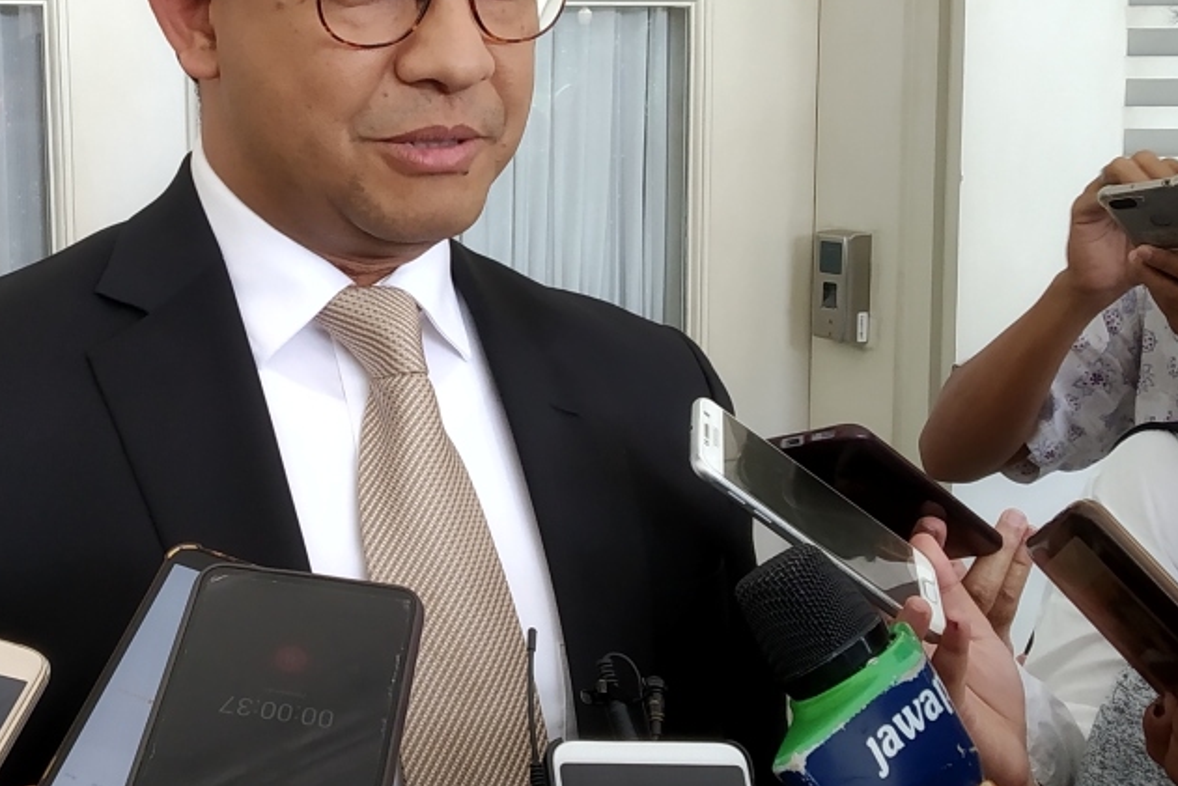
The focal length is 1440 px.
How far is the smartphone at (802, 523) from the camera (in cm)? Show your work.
Edges: (690, 428), (944, 611)
True size across the line of sight ≈ 15.4 cm
Size in pixels = √((944 - 690)² + (611 - 428)²) = 313 px
Distance = focal length × true size / size in pixels = 1440 × 15.4 / 313 = 70.8 cm
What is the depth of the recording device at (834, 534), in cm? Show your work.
Edges: (690, 429), (944, 613)
True size across the line of sight ≈ 15.4 cm
Size in pixels = √((944 - 690)² + (613 - 429)²) = 314 px
Distance = focal length × true size / size in pixels = 1440 × 15.4 / 314 = 70.6 cm
